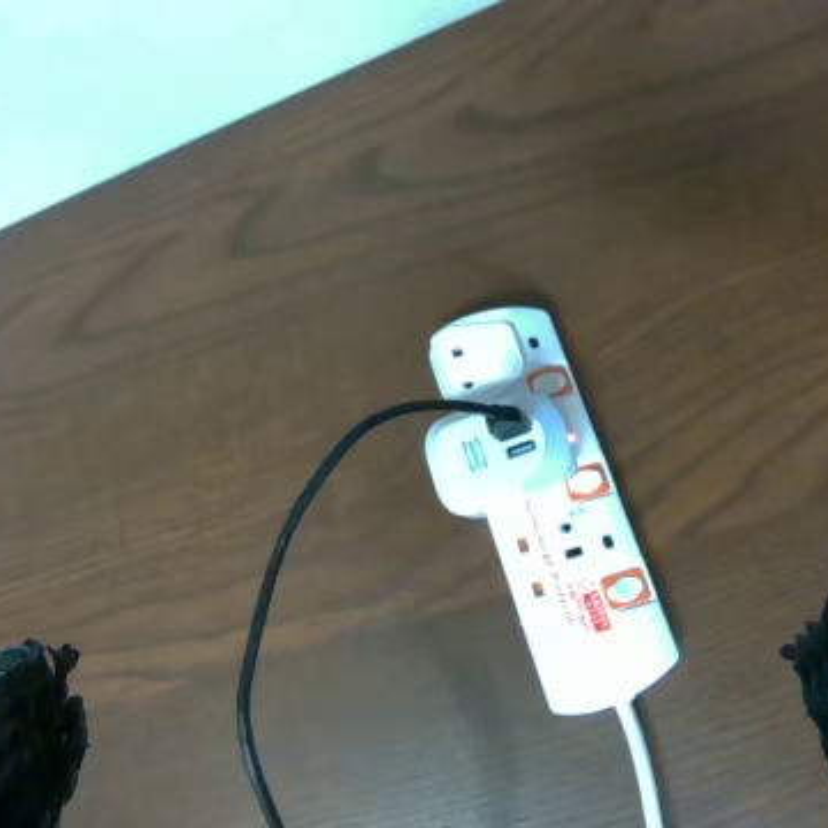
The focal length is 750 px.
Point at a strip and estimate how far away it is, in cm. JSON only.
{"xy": [564, 541], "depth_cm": 36.5}
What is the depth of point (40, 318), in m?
0.521
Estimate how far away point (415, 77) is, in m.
0.479
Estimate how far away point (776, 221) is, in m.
0.395
